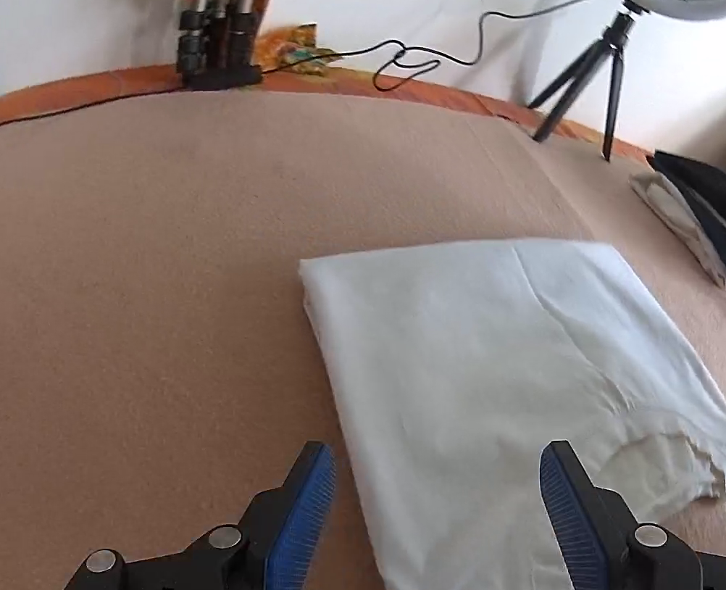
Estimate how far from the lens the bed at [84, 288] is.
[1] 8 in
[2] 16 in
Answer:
[1]
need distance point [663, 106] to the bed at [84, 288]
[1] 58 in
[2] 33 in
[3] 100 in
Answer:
[2]
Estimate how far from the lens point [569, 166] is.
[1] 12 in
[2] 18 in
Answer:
[2]
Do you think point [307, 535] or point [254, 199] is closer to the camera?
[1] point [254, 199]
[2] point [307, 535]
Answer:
[2]
